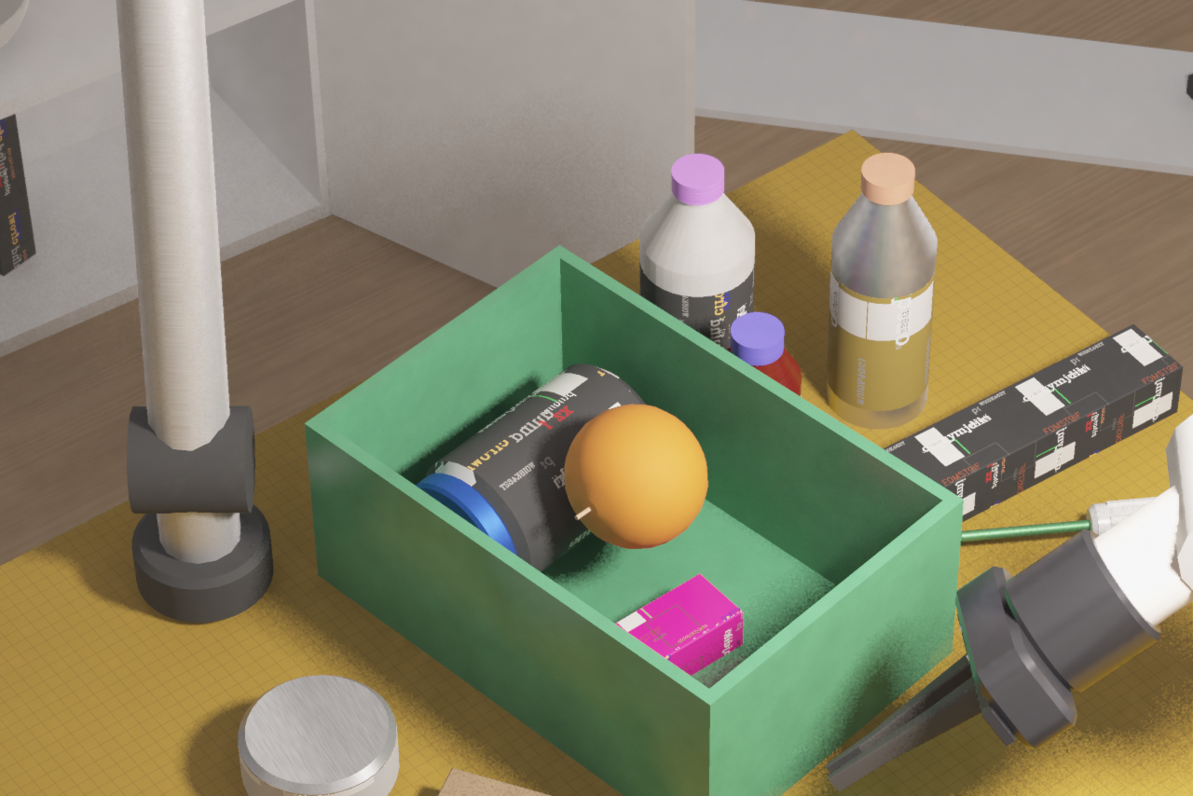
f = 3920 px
The bottle at (x=881, y=300) from the can at (x=319, y=740), distance (m)?
0.42 m
Can you tell how far the can at (x=319, y=740) is from the camera (m)?
2.09 m
How far does the camera sit from the box at (x=1047, y=420) (m)?
2.25 m
Guess how far the bottle at (x=881, y=300) is from the lens. In m, please.
2.23 m
